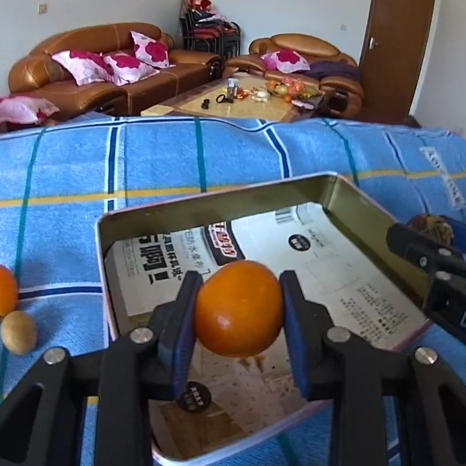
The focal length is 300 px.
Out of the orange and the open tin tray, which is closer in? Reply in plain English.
The orange is closer.
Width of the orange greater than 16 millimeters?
yes
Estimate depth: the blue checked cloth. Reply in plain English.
Its depth is about 218 millimeters.
